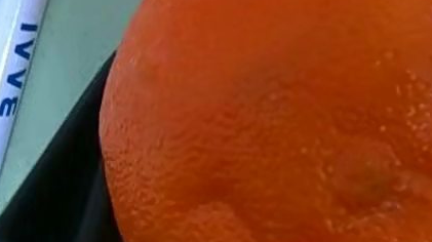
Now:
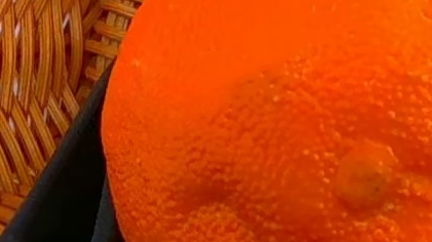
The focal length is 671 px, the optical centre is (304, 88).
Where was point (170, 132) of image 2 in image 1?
moved
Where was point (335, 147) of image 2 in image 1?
moved
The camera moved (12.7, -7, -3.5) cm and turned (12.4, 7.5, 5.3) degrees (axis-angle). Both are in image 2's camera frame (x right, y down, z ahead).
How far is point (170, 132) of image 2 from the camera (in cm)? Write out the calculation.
Same point in image 1: it moved, so can't triangulate
Estimated depth ≈ 7.7 cm
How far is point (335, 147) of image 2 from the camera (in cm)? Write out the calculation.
Same point in image 1: it moved, so can't triangulate
Estimated depth ≈ 7.0 cm
